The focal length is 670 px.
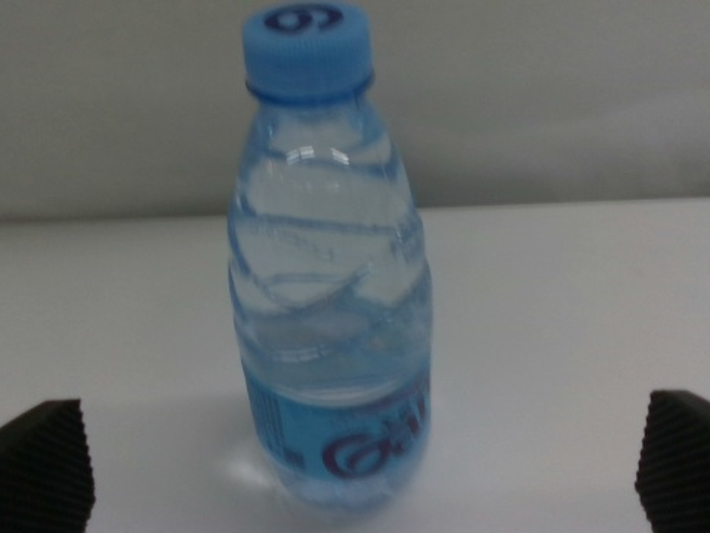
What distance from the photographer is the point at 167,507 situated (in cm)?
24.1

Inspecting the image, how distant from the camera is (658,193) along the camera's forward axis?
0.423 metres

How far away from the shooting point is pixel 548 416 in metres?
0.267

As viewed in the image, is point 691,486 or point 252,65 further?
point 252,65

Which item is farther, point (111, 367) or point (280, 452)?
point (111, 367)

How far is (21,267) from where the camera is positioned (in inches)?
14.05

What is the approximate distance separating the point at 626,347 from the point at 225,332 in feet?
0.590

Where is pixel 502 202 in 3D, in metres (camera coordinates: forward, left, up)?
(0.416, -0.091, 0.040)

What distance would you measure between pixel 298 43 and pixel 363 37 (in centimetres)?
1.5

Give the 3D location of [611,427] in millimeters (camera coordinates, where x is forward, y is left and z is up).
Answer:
(263, -99, -62)

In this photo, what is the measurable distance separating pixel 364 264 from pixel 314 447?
0.218 feet

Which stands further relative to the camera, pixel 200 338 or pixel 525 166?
pixel 525 166

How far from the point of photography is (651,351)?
0.965 ft

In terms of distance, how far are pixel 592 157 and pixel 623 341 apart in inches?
5.67

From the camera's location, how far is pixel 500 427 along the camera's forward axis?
10.38 inches

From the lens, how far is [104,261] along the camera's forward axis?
0.360 m

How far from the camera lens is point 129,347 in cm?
30.7
